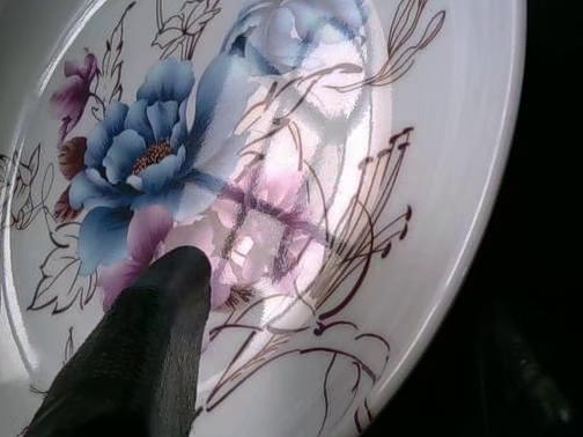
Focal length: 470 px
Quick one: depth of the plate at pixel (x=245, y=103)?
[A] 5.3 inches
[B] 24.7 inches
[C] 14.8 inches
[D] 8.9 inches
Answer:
A
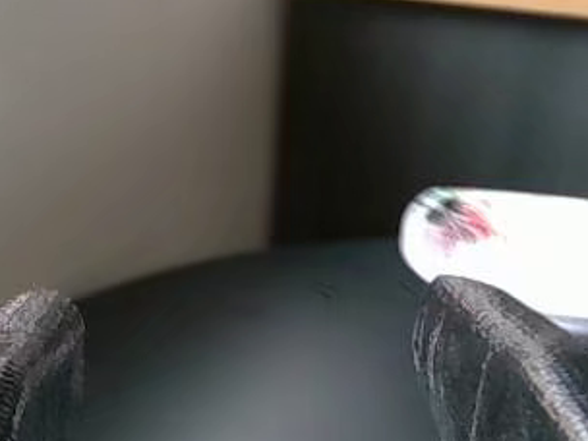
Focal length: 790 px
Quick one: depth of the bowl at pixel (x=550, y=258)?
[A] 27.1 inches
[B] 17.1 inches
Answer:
B
